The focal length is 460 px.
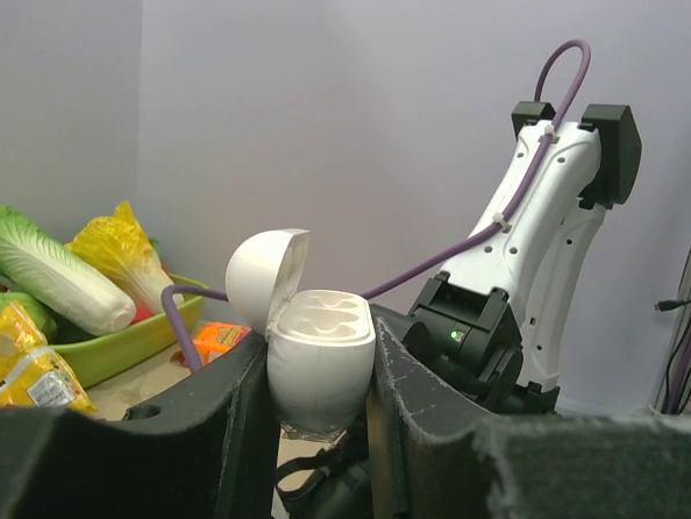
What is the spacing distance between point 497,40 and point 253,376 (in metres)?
0.73

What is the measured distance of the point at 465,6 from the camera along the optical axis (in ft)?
2.27

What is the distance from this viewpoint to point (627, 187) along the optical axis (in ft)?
1.38

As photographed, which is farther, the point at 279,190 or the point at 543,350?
the point at 279,190

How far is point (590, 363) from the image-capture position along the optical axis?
733 millimetres

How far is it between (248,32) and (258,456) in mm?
859

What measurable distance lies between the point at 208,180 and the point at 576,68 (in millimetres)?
665

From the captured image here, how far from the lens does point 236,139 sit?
2.806ft

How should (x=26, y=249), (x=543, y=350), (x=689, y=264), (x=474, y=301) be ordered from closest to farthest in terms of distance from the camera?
(x=474, y=301) < (x=543, y=350) < (x=26, y=249) < (x=689, y=264)

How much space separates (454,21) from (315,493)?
0.70 metres

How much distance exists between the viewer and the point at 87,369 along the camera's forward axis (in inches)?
22.97

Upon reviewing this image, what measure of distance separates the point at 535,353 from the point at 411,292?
0.37 m

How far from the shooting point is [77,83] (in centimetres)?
77.7

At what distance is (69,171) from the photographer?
793 mm

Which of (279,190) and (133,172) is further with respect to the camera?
(133,172)

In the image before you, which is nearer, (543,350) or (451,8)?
(543,350)

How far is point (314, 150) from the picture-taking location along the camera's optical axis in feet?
2.66

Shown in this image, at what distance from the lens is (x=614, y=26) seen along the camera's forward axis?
0.64 m

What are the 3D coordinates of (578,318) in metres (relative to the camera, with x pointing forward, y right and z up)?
(0.726, 0.377, -0.095)

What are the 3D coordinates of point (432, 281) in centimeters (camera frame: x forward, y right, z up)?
(34.7, 6.6, -1.6)

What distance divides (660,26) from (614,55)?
0.205ft

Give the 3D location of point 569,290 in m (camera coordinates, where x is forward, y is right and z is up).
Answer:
(0.442, 0.220, -0.030)

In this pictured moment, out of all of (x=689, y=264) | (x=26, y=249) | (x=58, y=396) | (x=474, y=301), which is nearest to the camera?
(x=474, y=301)
